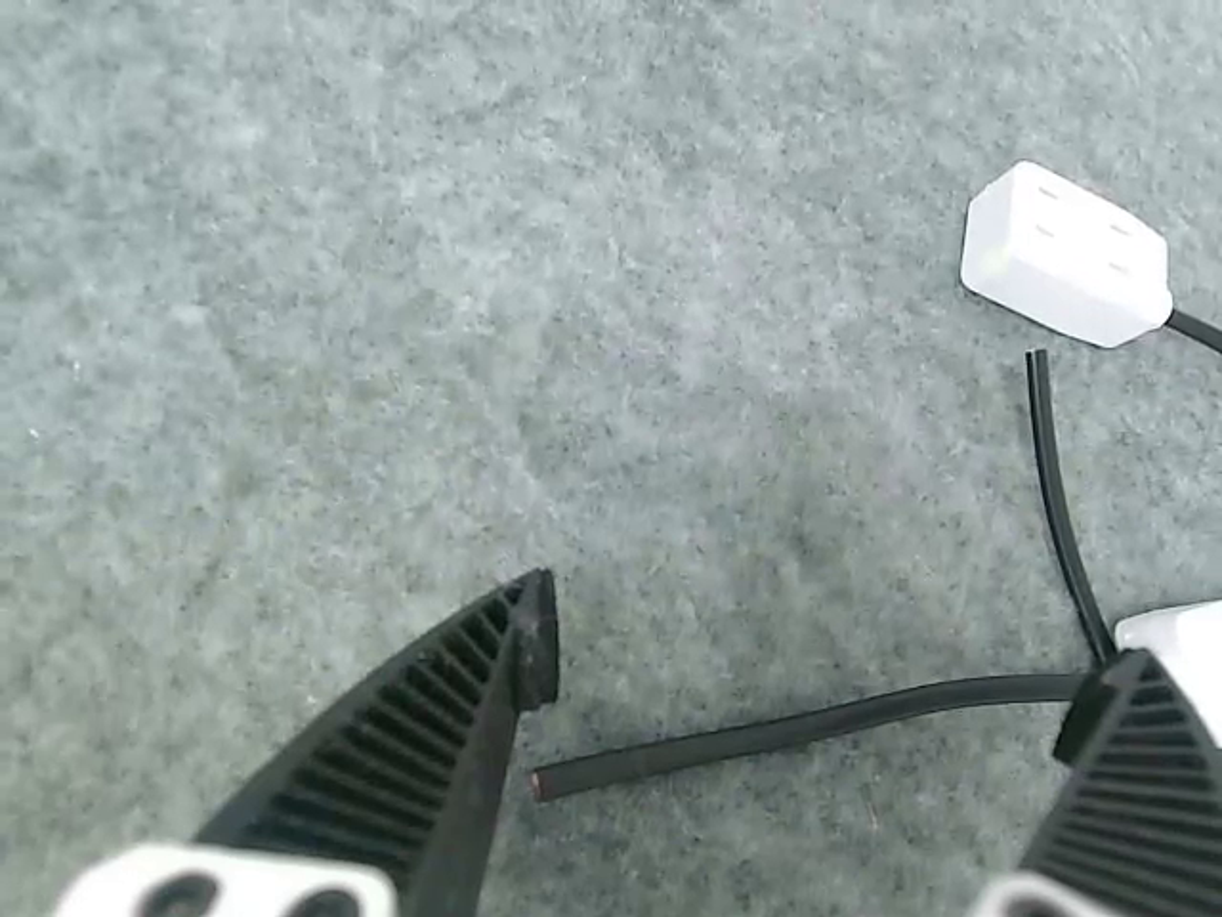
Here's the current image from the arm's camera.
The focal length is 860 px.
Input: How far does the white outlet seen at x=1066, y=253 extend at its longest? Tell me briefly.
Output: I'd say 0.055 meters.
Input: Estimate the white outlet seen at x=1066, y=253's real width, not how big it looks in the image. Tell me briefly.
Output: My estimate is 0.034 meters.
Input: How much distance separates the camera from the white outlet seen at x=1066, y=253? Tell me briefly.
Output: Depth: 0.207 meters.
